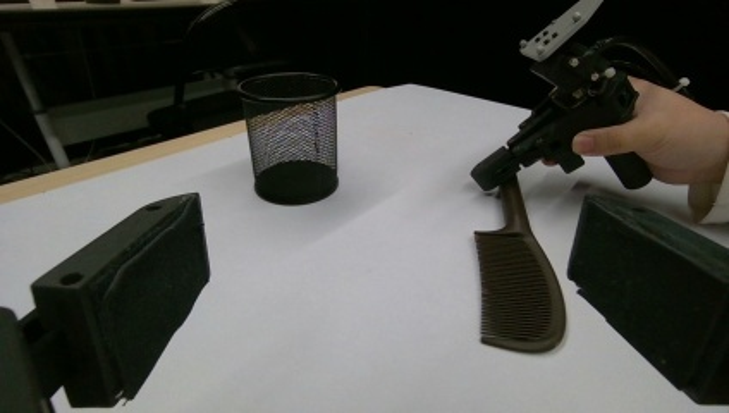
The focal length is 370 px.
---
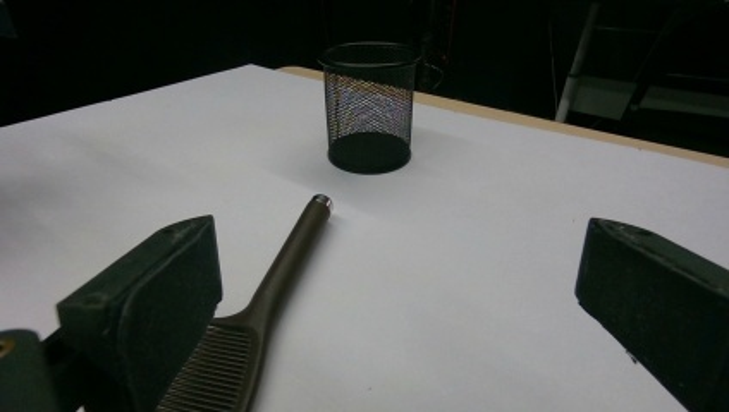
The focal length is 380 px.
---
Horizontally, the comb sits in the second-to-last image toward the right.
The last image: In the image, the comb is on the left.
